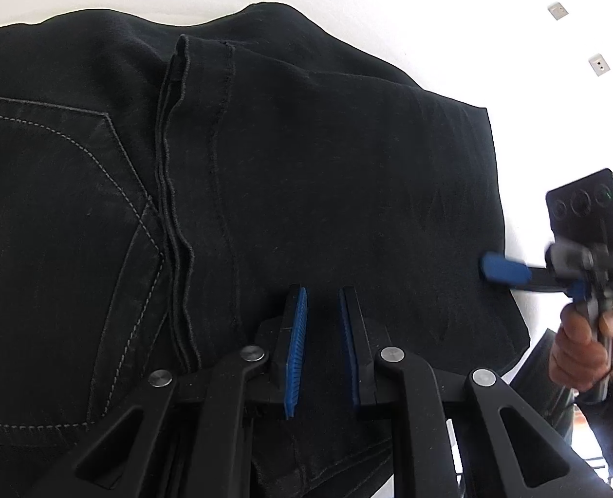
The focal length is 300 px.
- pants pixel: (281, 198)
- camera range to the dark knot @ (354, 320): not in this picture
